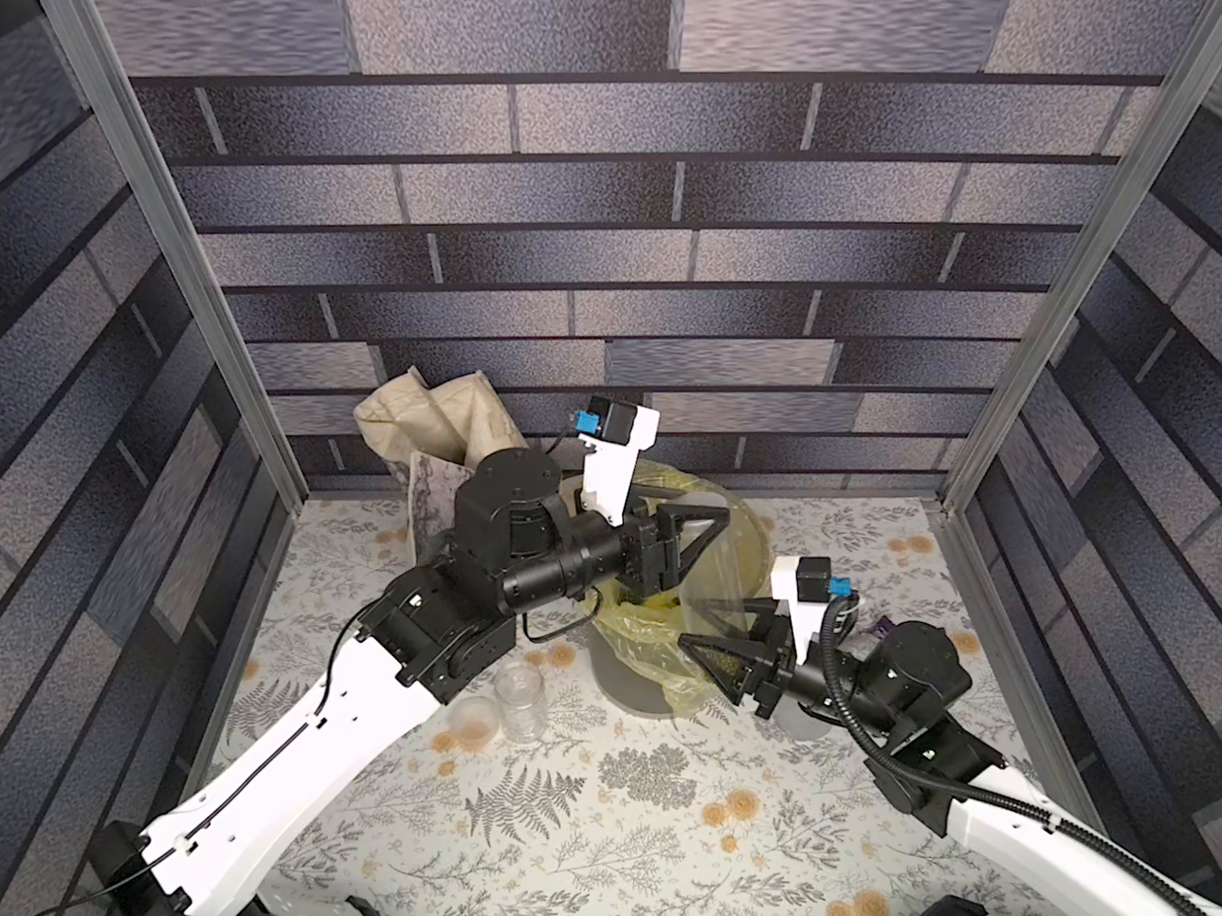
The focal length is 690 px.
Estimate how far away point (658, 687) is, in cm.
71.5
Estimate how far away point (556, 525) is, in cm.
45.4
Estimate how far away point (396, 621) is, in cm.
45.9
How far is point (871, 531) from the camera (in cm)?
118.8
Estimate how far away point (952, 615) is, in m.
1.072
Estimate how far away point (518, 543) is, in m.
0.458
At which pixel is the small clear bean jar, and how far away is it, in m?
(525, 715), 0.939 m
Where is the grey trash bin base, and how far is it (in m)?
(641, 688), 0.719 m
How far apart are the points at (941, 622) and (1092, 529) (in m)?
0.237
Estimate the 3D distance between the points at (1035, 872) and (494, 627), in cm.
43.5
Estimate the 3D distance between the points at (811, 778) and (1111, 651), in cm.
42.2
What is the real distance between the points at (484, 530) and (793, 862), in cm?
64.8
